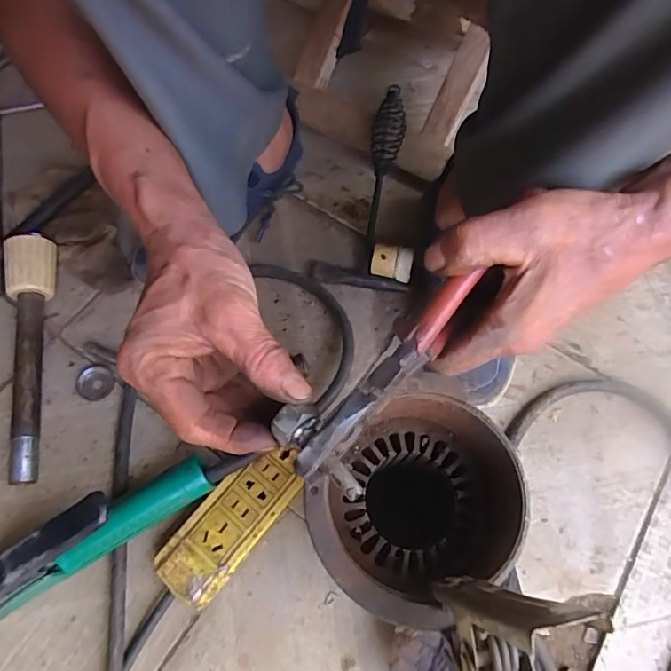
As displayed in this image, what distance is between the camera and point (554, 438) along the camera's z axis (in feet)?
1.70

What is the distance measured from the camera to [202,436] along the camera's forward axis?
0.25m

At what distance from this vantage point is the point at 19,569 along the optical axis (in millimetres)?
377

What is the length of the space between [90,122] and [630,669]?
0.61m

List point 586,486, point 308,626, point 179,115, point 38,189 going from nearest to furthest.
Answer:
point 179,115 < point 308,626 < point 586,486 < point 38,189

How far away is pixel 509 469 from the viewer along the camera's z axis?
1.073ft

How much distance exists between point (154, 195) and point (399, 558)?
0.916ft

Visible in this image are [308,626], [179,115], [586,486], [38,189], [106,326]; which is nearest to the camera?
[179,115]

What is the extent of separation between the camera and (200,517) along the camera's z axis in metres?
0.45

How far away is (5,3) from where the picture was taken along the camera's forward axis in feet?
1.01

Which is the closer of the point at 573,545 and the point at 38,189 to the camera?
the point at 573,545

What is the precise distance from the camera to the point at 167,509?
0.44 m

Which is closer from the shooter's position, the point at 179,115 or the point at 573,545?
the point at 179,115

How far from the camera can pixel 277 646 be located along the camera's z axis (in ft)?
1.42

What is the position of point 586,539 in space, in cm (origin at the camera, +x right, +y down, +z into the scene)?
(23.8, 19.3, 47.4)

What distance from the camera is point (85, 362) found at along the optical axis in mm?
537

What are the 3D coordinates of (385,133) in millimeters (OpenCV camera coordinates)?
(60, -243, 602)

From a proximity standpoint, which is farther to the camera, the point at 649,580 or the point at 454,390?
the point at 649,580

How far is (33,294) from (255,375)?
40.2 cm

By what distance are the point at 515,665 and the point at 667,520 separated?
14.66 inches

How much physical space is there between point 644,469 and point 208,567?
43.2cm

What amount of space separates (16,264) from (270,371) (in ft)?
1.37

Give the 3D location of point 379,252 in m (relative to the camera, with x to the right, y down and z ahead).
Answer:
(0.049, -0.093, 0.563)
